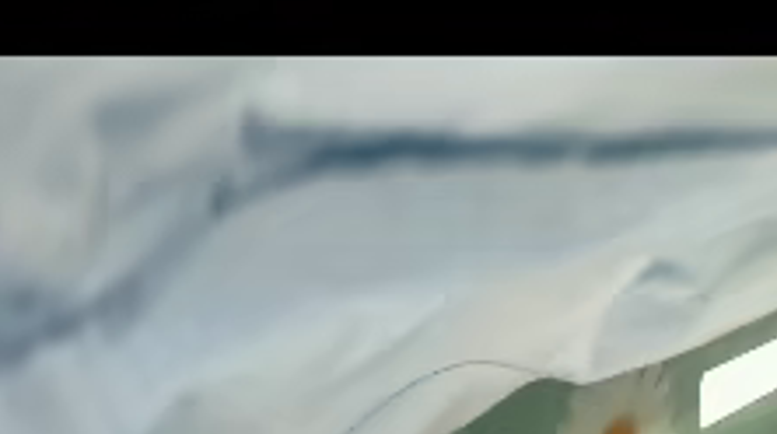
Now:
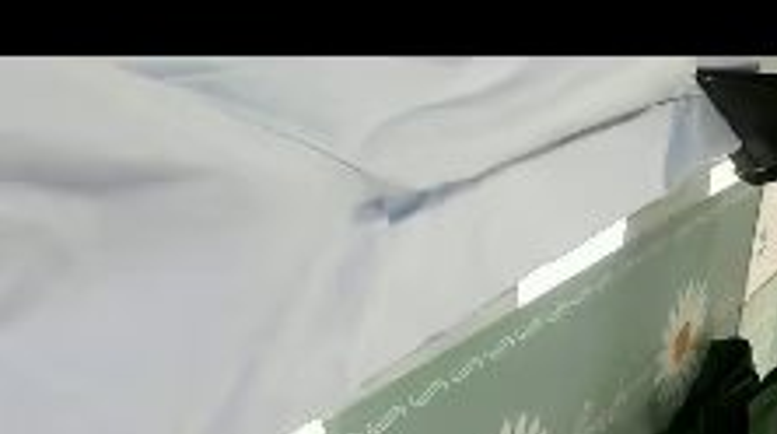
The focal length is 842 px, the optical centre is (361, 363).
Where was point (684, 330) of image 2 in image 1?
out of view
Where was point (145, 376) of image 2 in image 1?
[165, 122]
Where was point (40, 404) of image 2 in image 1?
[48, 109]
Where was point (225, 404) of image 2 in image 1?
[258, 188]
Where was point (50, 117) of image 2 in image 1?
out of view
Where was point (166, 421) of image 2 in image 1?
[189, 182]
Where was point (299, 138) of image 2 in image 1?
out of view
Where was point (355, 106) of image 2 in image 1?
out of view
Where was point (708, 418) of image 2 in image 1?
out of view
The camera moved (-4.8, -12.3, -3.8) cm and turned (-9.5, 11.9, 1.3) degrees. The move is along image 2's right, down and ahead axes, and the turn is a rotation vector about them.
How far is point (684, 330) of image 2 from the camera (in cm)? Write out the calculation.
In image 1: out of view, so can't triangulate
Depth ≈ 73.4 cm
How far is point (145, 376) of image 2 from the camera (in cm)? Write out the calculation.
In image 1: (165, 122)
Lens distortion: small
Corrected for the turn = (165, 122) rotated by (9.5, -11.9, -1.3) degrees = (-61, -58)
Parallax in y = -58 - 376 = -434 px
Pixels from centre = -58 - 363 = -421 px
Depth = (focal length * move down - pixels from centre * move ahead) / parallax = (842 * (-12.3) - (-421) * (-3.8)) / (-434) = (-10356.6 - 1599.8) / (-434) = -11956.4 / (-434) = 27.5 cm
